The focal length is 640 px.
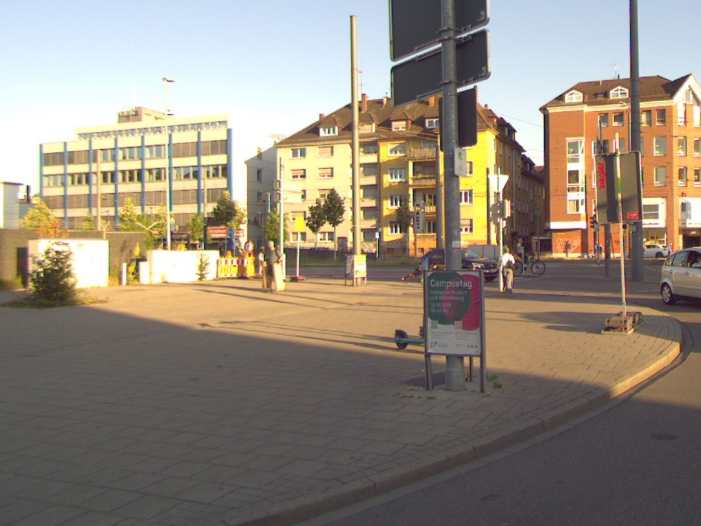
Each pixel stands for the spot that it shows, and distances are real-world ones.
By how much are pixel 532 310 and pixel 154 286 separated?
1530 cm

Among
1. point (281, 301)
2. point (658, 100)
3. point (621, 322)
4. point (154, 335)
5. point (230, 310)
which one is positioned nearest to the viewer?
point (621, 322)

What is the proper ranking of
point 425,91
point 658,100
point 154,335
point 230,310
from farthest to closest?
point 658,100 → point 230,310 → point 154,335 → point 425,91

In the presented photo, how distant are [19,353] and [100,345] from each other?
112 centimetres

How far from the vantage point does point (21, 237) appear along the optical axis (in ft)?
88.0

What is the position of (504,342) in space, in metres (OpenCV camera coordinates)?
(2.38, 1.18, 9.75)

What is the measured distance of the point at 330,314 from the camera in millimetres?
15572

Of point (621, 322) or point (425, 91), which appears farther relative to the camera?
point (621, 322)

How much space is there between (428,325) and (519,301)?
441 inches

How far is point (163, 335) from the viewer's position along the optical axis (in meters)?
12.5

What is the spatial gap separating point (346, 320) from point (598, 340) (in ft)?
19.3

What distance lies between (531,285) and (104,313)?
14829 mm

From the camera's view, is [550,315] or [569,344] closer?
[569,344]

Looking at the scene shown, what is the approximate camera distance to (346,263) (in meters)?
26.4

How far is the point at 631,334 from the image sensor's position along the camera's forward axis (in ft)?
33.2

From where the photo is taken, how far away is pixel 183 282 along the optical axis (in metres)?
27.5

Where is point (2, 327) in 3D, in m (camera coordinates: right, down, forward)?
(-6.95, 1.23, 14.25)

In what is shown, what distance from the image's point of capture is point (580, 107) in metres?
69.2

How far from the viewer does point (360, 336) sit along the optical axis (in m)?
11.3

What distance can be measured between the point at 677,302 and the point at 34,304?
17489mm

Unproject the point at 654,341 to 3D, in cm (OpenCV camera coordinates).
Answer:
(461, 116, 928)

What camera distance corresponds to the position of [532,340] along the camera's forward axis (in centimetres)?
993

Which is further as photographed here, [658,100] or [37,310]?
[658,100]
